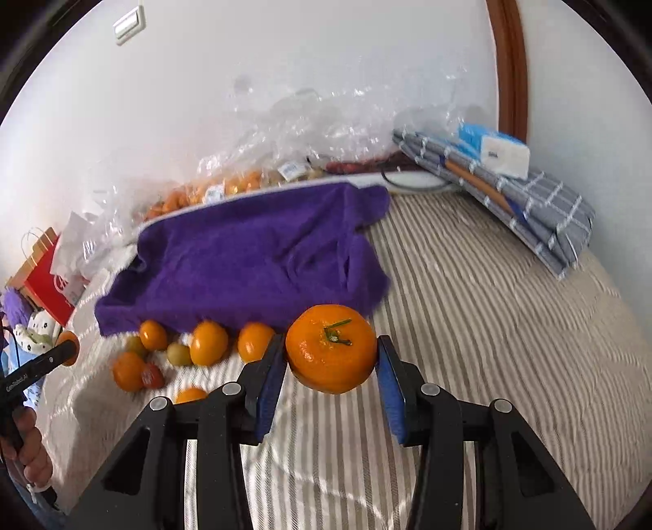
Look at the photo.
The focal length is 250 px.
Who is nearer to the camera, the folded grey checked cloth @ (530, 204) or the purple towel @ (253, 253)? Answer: the folded grey checked cloth
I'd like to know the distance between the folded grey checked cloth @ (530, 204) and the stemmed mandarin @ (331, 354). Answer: ~26.0 cm
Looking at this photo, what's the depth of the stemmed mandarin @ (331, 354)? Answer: ~10.1 cm
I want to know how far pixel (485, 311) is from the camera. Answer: ~18.9 cm
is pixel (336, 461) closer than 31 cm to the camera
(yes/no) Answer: yes
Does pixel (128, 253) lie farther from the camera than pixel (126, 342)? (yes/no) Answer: yes
